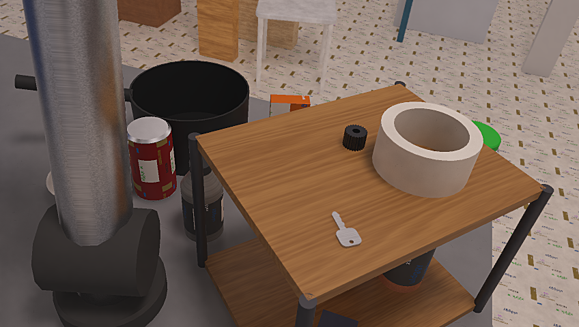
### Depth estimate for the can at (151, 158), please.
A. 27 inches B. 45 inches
A

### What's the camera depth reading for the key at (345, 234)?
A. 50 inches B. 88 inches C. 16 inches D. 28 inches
C

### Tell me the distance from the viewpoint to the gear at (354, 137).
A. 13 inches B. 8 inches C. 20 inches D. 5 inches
C

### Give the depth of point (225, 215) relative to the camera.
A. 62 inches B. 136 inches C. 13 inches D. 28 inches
D

